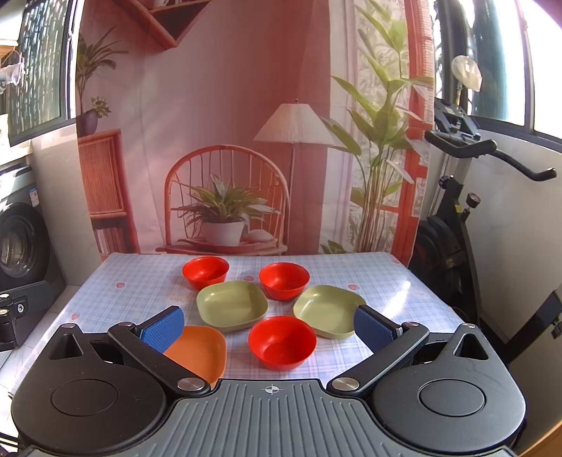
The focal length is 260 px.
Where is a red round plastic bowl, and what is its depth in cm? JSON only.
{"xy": [202, 272], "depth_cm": 67.7}
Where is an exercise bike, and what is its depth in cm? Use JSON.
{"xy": [442, 261], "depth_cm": 84.1}
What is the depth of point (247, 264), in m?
0.756
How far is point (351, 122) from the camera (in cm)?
72.0
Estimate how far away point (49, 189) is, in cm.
111.1
